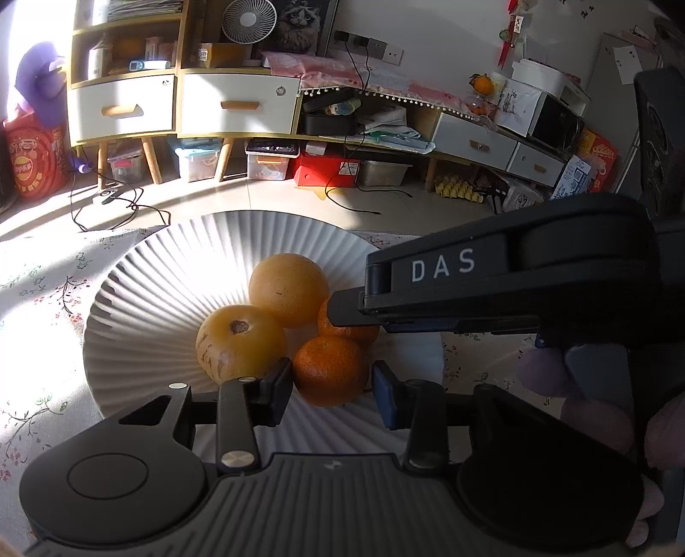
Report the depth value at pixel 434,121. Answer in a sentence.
The distance between the lens and pixel 434,121 is 103.5 centimeters.
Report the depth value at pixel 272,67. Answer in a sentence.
The distance between the lens and pixel 272,67 is 78.2 centimeters.
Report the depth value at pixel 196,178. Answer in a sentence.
The distance between the lens and pixel 196,178 is 99.0 centimeters.
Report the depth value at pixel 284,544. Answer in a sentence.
The distance between the lens and pixel 284,544 is 3.8 centimeters.
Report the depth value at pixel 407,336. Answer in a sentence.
The distance between the lens and pixel 407,336 is 19.0 centimeters.
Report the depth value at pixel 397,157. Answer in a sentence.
The distance between the lens and pixel 397,157 is 113.5 centimeters.
